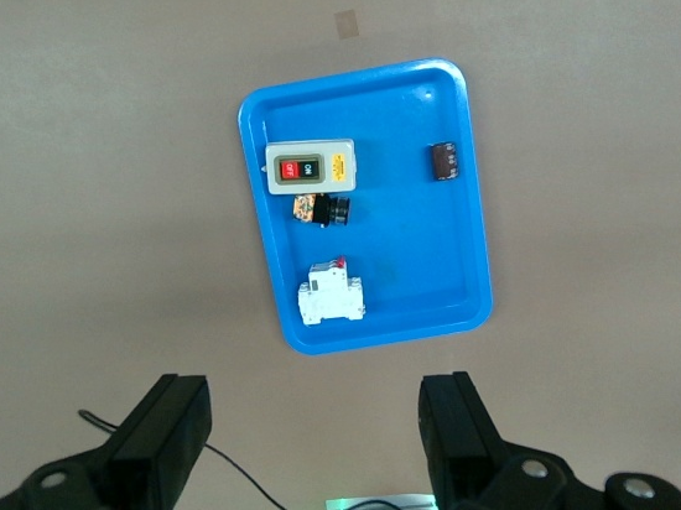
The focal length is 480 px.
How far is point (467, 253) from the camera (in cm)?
59.9
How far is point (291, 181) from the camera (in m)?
0.537
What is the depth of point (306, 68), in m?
0.566
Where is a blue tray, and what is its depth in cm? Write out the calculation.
Pixel: (411, 240)
Edge pixels: (347, 73), (391, 342)
Size in the image = √((391 - 347)² + (342 - 73)²) = 273 px
Physical size ≈ 33.0 cm
Distance from the camera = focal length × physical size / size in the image = 480 × 33.0 / 273 = 58.0 cm
